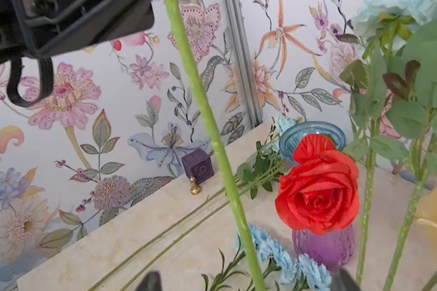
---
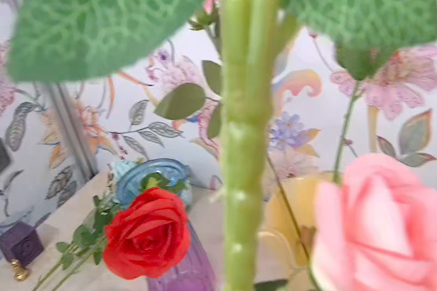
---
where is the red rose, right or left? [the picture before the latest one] Right.
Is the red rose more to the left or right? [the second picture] Left.
